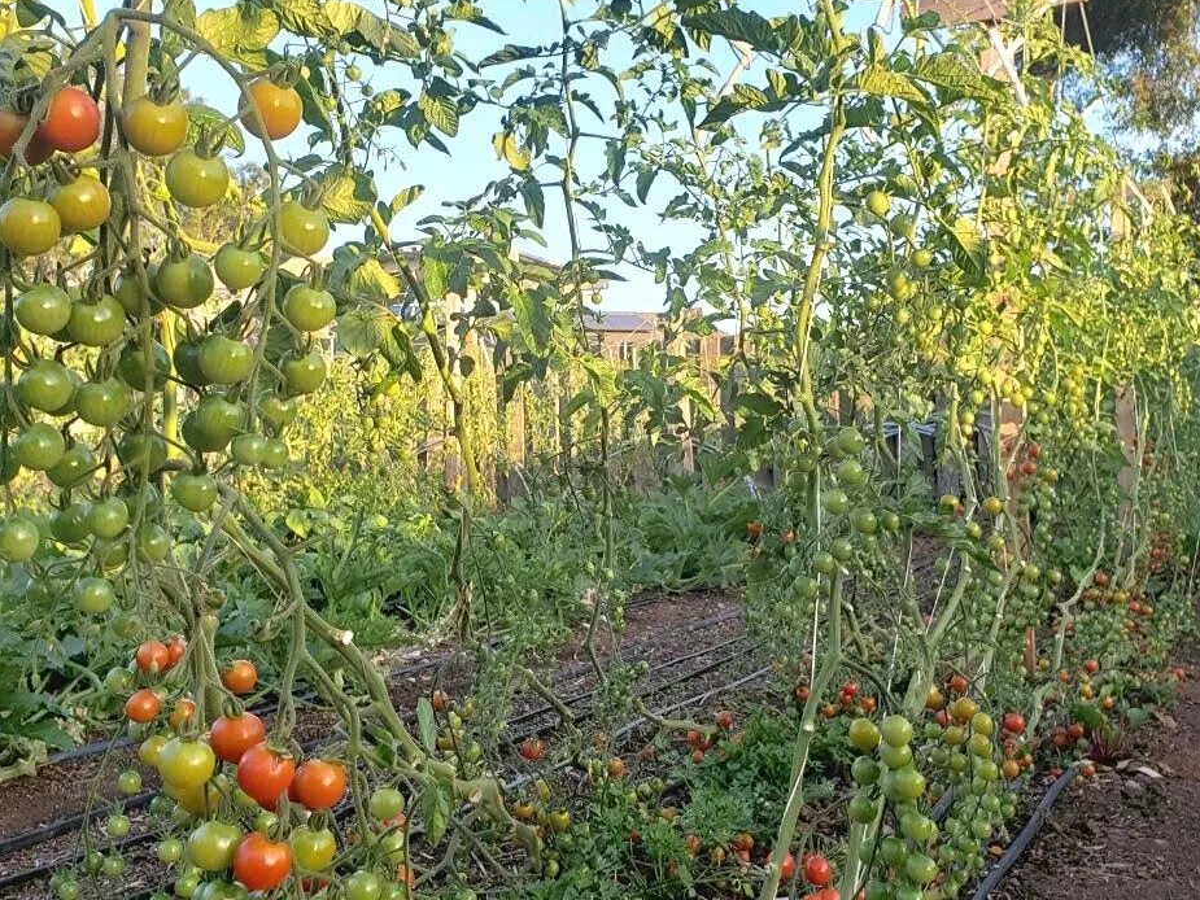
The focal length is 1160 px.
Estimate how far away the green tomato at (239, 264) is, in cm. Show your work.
Edge pixels: (212, 267), (265, 267)
True size: about 3.2 cm
Apparent size = 265 - 212 = 53 px
Distance = focal length * true size / apparent size = 1160 * 3.2 / 53 = 70.0 cm
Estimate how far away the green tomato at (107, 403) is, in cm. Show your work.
Edge pixels: (74, 403), (133, 403)
True size: about 3.5 cm
Apparent size = 133 - 74 = 59 px
Distance = focal length * true size / apparent size = 1160 * 3.5 / 59 = 68.8 cm
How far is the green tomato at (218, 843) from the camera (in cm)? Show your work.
Edge pixels: (222, 821), (202, 870)
True size: about 3.2 cm
Apparent size = sqrt((222 - 202)^2 + (870 - 821)^2) = 53 px
Distance = focal length * true size / apparent size = 1160 * 3.2 / 53 = 70.0 cm
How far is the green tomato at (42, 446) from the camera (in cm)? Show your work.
Edge pixels: (12, 446), (66, 445)
True size: about 3.1 cm
Apparent size = sqrt((66 - 12)^2 + (446 - 445)^2) = 54 px
Distance = focal length * true size / apparent size = 1160 * 3.1 / 54 = 66.6 cm
